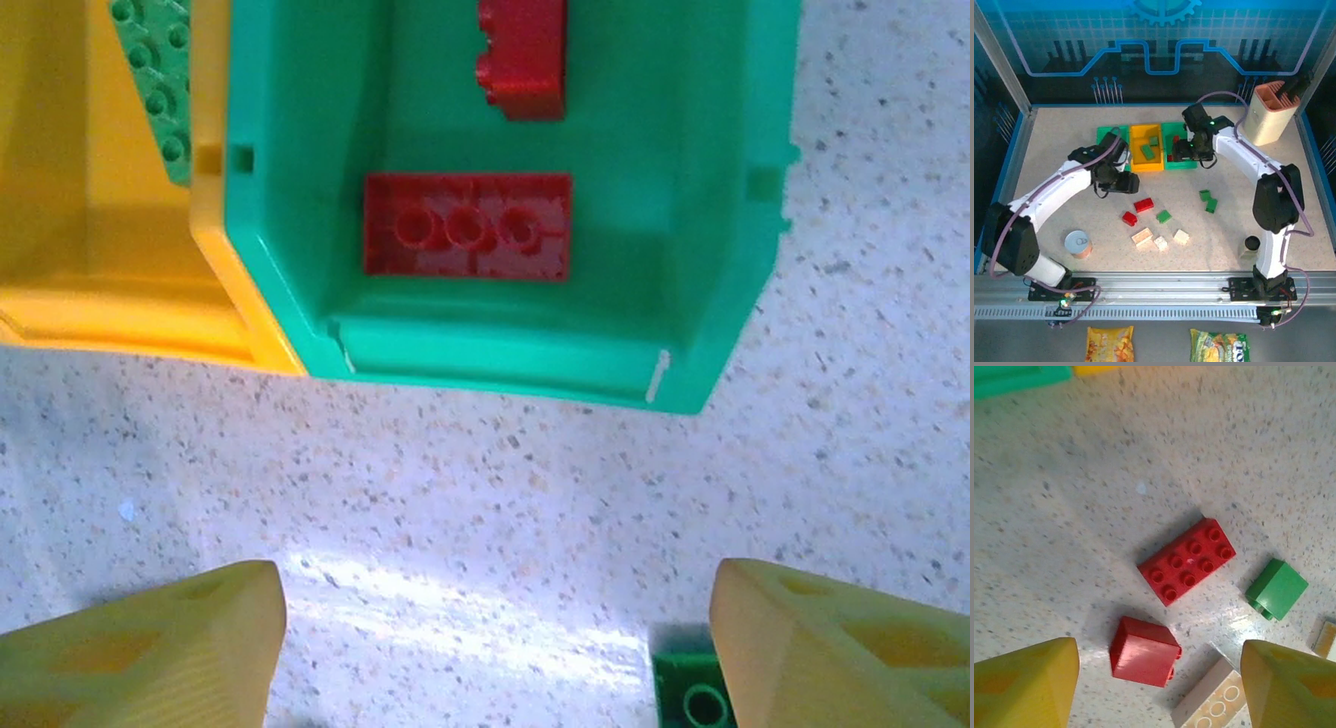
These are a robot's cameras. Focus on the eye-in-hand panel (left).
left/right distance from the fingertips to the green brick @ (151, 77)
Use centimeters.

11.4 cm to the left to line up with the green brick @ (151, 77).

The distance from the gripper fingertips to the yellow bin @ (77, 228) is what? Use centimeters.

The fingertips are 22.3 cm from the yellow bin @ (77, 228).

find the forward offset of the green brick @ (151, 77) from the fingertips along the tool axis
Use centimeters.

About 15.1 cm.

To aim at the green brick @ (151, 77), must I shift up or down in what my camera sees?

Looks like up.

